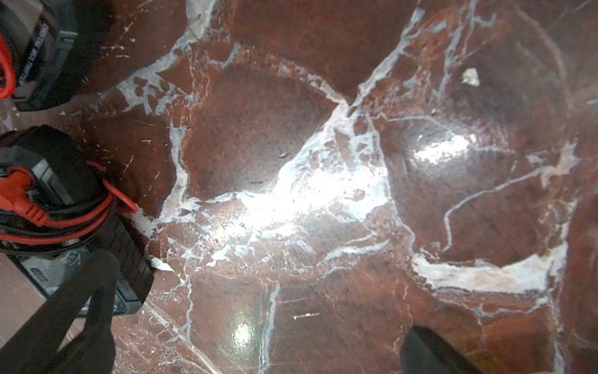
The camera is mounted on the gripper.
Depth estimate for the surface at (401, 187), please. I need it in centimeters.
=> 15.7 cm.
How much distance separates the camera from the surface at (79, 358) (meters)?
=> 0.073 m.
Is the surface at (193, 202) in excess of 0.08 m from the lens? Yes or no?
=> Yes.
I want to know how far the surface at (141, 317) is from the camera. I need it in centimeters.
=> 23.1 cm.
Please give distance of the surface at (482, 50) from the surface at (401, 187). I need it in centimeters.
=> 6.1 cm.
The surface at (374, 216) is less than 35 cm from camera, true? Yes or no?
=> Yes.
